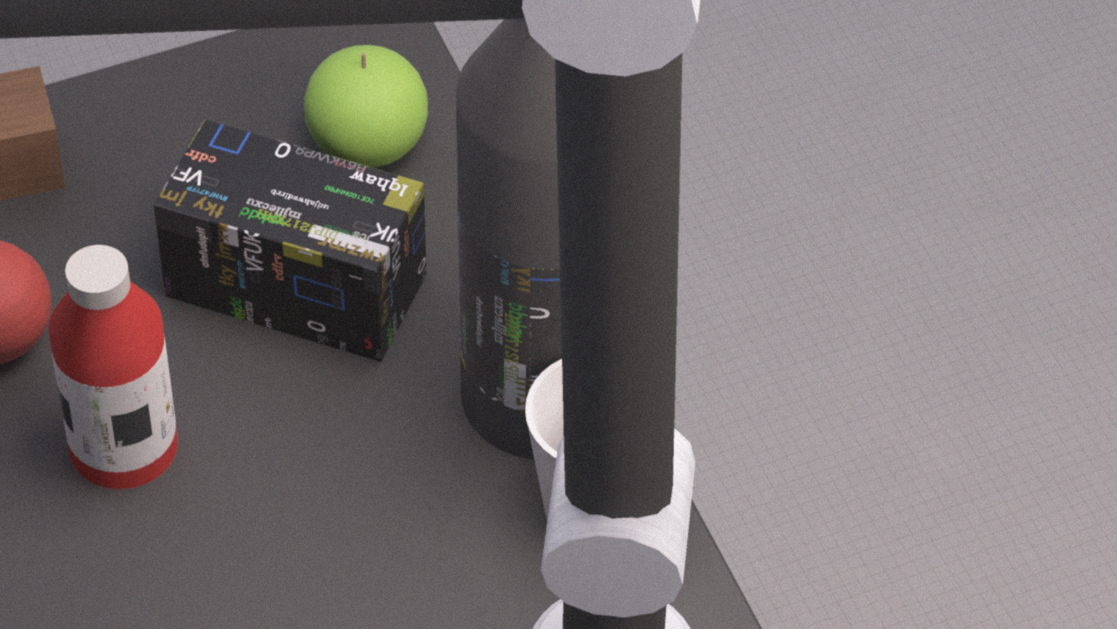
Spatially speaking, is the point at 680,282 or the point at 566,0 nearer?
the point at 566,0

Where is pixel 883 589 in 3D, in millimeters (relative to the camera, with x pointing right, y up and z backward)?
(238, -202, -2373)

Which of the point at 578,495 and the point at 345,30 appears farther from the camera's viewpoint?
the point at 345,30

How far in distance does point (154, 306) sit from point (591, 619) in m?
0.28

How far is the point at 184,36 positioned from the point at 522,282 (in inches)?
47.43

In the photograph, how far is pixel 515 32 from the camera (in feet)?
4.85

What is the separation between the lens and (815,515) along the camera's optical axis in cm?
241.4

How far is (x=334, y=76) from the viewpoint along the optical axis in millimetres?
1762

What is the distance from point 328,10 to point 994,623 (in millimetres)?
1272

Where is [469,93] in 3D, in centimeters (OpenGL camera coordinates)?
(-4.1, 10.3, -150.8)

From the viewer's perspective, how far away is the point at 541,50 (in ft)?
4.84

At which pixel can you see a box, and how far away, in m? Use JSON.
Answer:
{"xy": [292, 239], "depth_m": 1.667}

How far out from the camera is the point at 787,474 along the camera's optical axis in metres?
2.44

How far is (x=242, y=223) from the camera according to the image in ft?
5.49

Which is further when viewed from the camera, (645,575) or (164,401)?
(164,401)

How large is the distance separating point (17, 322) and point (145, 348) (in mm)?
115

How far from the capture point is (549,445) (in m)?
1.63

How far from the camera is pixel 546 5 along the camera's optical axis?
3.843 feet
